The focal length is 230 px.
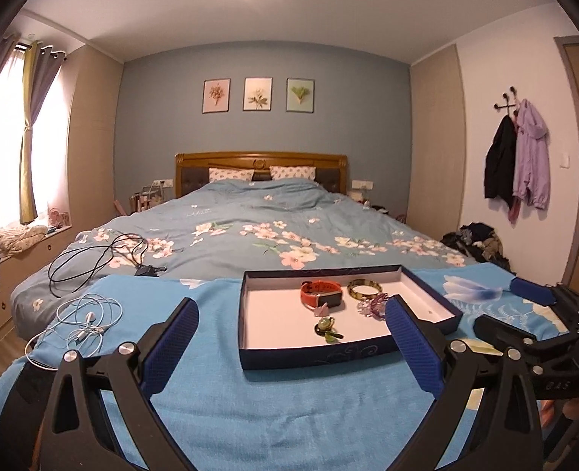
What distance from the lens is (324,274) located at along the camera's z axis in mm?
398

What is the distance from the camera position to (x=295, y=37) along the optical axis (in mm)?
1850

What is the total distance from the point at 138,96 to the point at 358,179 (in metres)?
2.790

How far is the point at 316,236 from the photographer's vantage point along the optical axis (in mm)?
999

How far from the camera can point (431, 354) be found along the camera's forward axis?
0.210ft

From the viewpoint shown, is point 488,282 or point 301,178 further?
point 301,178

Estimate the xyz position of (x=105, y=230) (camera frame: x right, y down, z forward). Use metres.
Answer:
(-0.892, -0.019, 0.870)

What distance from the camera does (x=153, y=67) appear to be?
185.7cm

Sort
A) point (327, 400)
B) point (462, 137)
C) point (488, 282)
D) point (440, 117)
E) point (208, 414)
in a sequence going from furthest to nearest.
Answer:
point (440, 117), point (462, 137), point (488, 282), point (327, 400), point (208, 414)

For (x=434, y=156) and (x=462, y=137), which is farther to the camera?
(x=434, y=156)

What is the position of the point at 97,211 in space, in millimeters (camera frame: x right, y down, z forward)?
(-2153, -261, 1936)

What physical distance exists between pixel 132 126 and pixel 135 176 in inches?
24.04

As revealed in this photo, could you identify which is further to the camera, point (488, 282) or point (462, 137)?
point (462, 137)

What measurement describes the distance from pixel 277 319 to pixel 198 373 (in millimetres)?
137

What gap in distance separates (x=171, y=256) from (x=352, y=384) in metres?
0.704

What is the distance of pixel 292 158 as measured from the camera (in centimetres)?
226.0

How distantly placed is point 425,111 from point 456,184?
3.122 ft

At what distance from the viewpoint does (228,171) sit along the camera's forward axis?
2122mm

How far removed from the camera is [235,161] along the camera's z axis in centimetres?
221.5

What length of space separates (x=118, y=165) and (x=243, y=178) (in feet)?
5.451

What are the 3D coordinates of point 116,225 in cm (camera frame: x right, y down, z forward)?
(-89.0, -4.7, 95.7)

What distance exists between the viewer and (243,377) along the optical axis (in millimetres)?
202

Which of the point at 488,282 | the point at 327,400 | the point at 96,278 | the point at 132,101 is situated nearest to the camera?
the point at 327,400
